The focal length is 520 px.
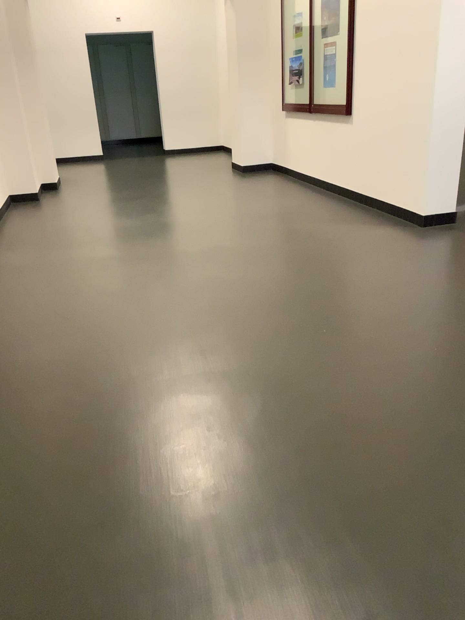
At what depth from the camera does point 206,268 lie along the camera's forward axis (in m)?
3.49

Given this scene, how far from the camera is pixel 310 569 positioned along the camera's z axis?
1278mm

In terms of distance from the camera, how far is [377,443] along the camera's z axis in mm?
1711

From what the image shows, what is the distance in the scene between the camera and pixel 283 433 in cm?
179

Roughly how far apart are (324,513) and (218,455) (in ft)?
1.35

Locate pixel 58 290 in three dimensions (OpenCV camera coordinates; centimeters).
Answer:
(-110, -8, 327)

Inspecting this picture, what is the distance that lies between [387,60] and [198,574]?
421 cm

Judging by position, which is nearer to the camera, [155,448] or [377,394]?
[155,448]

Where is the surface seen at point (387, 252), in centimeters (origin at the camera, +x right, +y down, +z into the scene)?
(110, -36, 362)

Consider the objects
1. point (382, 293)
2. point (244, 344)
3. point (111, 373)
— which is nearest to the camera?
point (111, 373)

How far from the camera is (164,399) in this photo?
80.0 inches

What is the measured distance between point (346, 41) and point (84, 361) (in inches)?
161

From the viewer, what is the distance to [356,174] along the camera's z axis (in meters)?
4.96

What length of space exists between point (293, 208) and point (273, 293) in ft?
7.05

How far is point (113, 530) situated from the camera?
1426mm

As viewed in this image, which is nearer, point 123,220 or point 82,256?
point 82,256

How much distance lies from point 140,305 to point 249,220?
6.34ft

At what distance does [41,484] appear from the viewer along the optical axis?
1.62 meters

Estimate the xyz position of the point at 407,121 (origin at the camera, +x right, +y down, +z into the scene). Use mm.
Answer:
(1396, -1449, 4102)

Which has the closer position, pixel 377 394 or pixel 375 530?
pixel 375 530

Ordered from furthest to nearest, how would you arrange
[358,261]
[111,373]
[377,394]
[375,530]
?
[358,261] > [111,373] > [377,394] > [375,530]

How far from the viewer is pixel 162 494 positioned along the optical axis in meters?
1.55

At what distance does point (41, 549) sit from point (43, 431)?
0.57 metres
